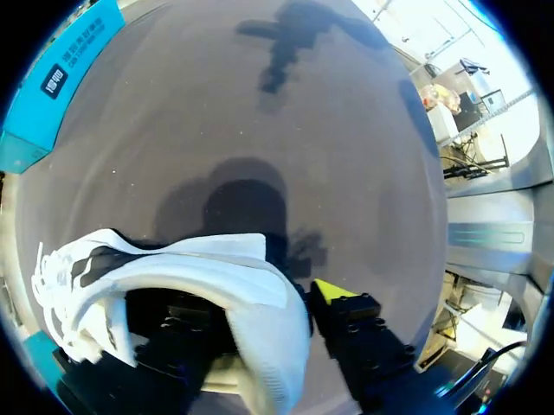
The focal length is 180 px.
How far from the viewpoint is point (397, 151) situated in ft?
0.604

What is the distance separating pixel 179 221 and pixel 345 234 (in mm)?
152

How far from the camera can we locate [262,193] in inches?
6.09

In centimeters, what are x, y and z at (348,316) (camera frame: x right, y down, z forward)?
(3.2, 4.6, 6.6)

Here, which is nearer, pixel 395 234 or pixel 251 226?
pixel 251 226

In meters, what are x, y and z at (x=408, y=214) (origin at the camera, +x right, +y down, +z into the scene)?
(0.162, 0.004, 0.182)

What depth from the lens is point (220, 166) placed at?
15.0 centimetres

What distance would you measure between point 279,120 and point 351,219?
0.118 meters

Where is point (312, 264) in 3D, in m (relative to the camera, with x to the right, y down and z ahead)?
(0.033, 0.048, 0.159)

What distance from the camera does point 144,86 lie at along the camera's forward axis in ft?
0.450

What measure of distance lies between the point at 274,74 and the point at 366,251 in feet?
0.707

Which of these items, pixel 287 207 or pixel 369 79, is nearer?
pixel 287 207

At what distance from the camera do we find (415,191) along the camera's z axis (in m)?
0.186

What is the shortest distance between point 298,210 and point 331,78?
173 mm

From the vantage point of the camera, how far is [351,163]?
17.1 centimetres

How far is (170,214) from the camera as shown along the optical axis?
14.1cm

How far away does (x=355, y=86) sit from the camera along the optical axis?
180mm

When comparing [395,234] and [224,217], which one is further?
[395,234]

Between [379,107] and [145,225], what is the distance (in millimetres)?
300

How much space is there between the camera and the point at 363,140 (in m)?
0.175

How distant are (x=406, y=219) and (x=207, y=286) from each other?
220 millimetres
